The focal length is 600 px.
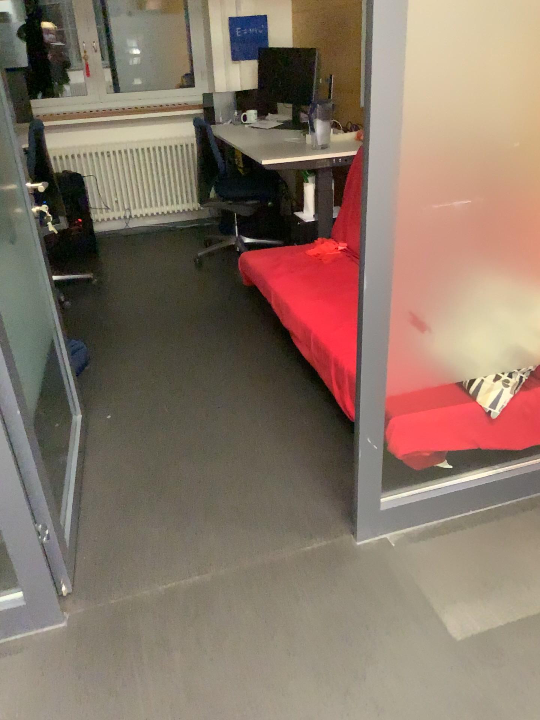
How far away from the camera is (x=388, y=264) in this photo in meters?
1.46

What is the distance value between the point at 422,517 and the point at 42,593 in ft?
3.79

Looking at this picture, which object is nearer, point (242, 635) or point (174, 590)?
point (242, 635)

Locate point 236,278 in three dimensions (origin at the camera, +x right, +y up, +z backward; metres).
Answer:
(-0.21, 0.48, -3.89)

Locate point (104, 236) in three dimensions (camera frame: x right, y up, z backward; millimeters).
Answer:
(-1351, 951, -4910)

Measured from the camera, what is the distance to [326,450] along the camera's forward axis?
2.34 m

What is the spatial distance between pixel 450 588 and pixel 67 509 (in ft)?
3.80

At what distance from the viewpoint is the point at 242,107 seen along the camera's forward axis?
4805mm

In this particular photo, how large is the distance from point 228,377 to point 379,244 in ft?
5.14

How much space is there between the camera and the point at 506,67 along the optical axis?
1.36m

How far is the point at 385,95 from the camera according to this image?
4.18 ft

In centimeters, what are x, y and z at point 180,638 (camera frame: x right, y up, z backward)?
(-24, -78, -162)

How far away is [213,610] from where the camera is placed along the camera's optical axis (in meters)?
1.70

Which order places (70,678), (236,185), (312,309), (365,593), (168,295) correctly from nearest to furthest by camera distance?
(70,678)
(365,593)
(312,309)
(168,295)
(236,185)

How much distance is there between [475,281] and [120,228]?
12.7 ft

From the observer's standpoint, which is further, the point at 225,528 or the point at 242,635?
the point at 225,528

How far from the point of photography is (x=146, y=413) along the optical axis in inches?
103

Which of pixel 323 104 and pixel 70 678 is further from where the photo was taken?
pixel 323 104

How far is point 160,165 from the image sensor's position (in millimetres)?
4980

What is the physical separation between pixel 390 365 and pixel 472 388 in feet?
1.25

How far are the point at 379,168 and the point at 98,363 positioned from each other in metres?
2.11

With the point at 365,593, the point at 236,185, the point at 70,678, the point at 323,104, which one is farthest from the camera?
the point at 236,185

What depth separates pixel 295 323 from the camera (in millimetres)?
2561
